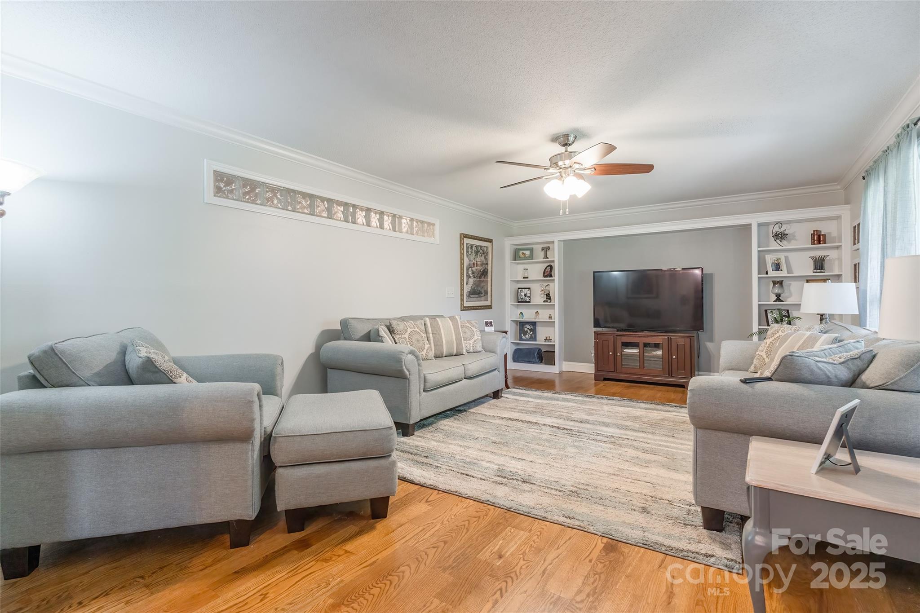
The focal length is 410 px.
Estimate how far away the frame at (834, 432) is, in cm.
129.5
